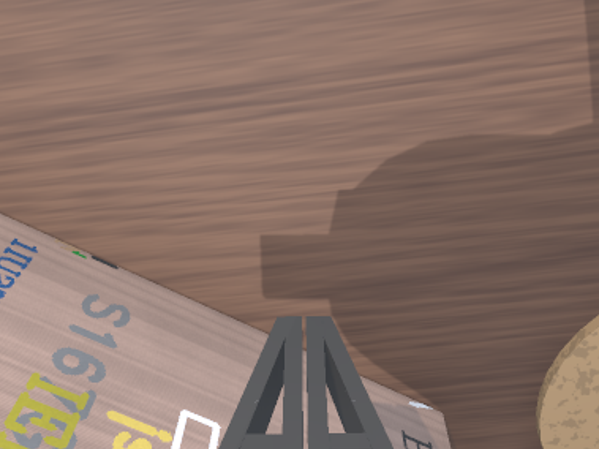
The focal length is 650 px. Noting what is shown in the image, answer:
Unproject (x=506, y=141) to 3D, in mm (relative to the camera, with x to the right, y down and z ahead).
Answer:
(55, -22, 173)

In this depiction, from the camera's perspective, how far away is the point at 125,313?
0.589 feet

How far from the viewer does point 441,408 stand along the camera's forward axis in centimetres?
21.8

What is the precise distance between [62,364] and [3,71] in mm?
76

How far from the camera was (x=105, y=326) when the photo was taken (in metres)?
0.172

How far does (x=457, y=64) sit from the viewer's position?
164 mm

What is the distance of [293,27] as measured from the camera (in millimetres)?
161

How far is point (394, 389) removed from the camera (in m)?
0.214

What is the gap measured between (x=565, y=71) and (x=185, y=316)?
0.123 metres

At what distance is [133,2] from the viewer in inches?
6.26

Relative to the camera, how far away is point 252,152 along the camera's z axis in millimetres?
177

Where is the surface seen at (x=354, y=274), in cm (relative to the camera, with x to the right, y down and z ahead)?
(1.6, 1.5, 19.4)

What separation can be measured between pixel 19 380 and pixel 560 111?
14.6 cm

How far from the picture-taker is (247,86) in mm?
168

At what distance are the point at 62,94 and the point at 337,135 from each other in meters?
0.073

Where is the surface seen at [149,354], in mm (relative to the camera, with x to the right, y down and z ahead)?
(-39, 34, 172)
